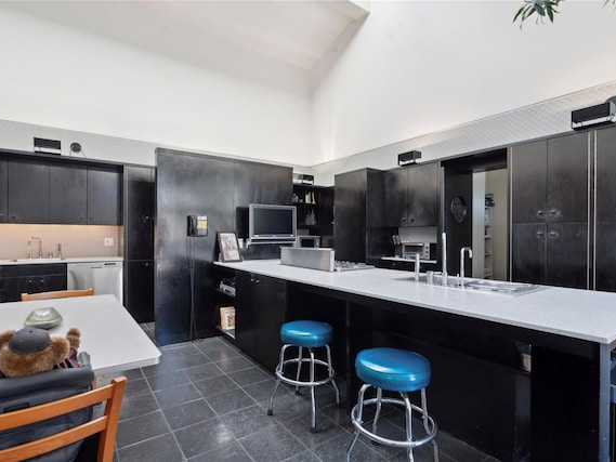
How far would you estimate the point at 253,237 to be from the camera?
14.6 ft

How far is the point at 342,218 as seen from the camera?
18.2 ft

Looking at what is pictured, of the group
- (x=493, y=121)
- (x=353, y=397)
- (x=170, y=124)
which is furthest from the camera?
(x=170, y=124)

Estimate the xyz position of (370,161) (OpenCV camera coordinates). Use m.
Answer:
(1.12, -1.25, 5.69)

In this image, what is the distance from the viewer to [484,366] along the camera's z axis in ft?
6.23

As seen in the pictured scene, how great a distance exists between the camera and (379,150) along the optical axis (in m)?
5.52

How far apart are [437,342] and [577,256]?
1.99m

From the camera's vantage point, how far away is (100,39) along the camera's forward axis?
456 cm

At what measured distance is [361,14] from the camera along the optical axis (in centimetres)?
561

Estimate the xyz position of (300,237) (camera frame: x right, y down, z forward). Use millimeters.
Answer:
(-164, 131, 6308)

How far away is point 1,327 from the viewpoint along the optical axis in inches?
62.4

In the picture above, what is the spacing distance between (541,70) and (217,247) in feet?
14.4

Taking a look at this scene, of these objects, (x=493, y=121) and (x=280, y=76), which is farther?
(x=280, y=76)

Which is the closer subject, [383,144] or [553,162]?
[553,162]

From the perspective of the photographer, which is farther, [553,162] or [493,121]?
[493,121]

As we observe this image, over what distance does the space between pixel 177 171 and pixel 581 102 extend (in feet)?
14.8

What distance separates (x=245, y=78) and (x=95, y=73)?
2.54 metres

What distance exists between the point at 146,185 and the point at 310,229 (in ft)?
10.7

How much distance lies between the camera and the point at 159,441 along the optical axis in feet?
6.54

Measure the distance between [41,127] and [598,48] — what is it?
6563mm

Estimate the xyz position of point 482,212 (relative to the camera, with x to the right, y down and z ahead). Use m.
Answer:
(2.90, -0.31, 5.37)

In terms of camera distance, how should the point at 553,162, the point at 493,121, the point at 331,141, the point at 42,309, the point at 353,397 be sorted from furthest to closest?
the point at 331,141
the point at 493,121
the point at 553,162
the point at 353,397
the point at 42,309

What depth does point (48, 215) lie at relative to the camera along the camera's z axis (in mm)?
4110
